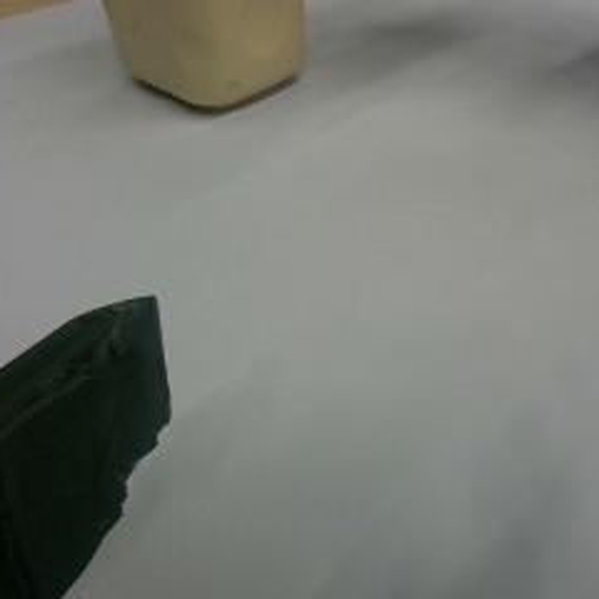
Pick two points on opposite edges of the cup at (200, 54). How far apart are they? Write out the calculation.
Real size: about 9.7 cm
Edge pixels: (118, 54), (303, 54)
Size in the image = 303 - 118 = 185 px
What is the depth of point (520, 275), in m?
0.218
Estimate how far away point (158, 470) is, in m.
0.151
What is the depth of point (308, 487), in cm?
15.1
